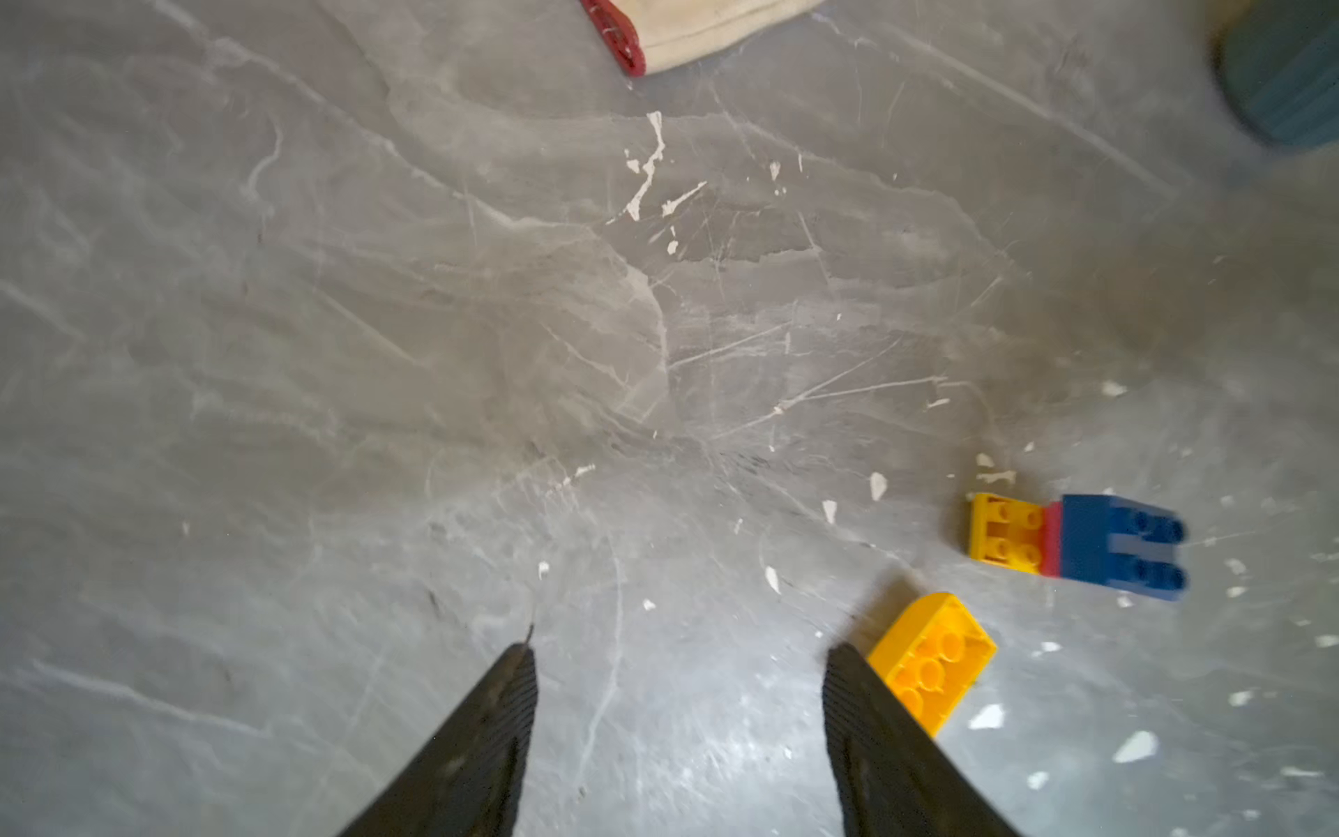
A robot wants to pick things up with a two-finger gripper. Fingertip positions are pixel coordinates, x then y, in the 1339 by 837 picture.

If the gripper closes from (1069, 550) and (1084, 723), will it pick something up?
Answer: No

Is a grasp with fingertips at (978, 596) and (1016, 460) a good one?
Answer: No

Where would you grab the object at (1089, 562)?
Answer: [[1067, 640], [1084, 449]]

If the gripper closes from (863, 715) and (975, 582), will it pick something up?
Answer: No

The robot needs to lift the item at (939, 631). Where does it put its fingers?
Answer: [[868, 598], [963, 711]]

